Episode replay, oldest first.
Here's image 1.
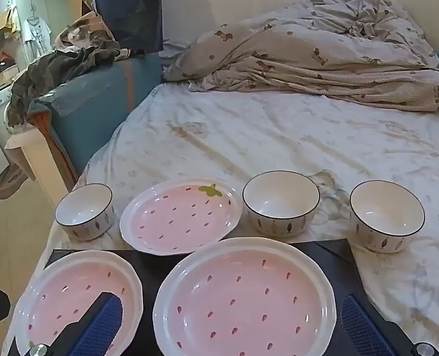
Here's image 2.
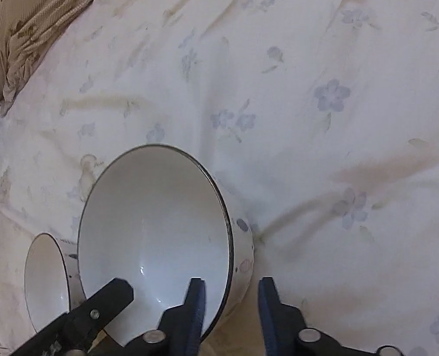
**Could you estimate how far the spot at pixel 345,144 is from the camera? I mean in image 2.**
0.139 meters.

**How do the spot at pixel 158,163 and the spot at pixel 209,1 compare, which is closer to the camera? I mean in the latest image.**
The spot at pixel 158,163.

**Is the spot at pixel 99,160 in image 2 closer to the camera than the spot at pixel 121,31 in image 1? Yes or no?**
Yes.

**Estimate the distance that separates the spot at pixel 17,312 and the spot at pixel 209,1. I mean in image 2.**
0.547 meters.

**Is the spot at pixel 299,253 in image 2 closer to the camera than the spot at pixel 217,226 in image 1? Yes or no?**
Yes.

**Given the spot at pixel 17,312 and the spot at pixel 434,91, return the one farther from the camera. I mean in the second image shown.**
The spot at pixel 17,312.

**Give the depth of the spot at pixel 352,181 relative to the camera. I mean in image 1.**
0.439 meters.

